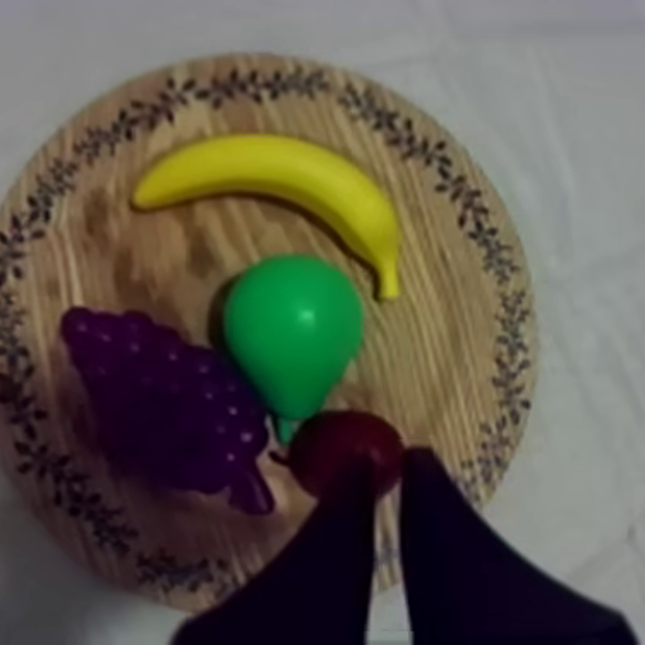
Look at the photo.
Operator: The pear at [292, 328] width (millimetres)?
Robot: 67 mm
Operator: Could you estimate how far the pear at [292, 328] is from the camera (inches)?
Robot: 12.4 in
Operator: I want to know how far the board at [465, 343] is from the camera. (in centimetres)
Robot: 39.6 cm
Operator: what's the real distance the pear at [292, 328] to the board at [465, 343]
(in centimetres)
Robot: 12.4 cm
